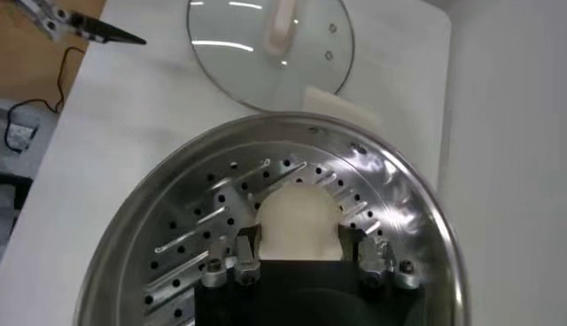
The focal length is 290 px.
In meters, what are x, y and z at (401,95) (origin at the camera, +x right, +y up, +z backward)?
(0.207, 0.124, -0.521)

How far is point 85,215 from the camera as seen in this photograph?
36.7 centimetres

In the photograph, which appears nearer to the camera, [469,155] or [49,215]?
[49,215]

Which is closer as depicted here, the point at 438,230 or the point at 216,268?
the point at 216,268

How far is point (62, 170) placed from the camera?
0.37m

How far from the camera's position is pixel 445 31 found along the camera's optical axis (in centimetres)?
57.4

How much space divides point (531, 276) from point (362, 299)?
0.34 m

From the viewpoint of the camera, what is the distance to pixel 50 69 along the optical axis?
964 millimetres

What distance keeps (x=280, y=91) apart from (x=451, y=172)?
330mm

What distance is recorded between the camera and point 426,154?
516mm

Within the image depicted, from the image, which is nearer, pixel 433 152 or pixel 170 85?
pixel 170 85

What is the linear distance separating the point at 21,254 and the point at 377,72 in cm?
57.5

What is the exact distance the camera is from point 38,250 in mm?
348

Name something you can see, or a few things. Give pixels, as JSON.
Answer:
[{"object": "glass cover", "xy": [258, 54]}, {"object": "perforated tray", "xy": [205, 221]}]

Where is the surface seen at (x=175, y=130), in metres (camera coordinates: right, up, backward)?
(-0.158, 0.048, -0.411)

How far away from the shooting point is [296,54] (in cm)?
46.8

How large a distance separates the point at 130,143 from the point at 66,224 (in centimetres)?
12.5

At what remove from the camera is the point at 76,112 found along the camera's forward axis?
38.4 centimetres
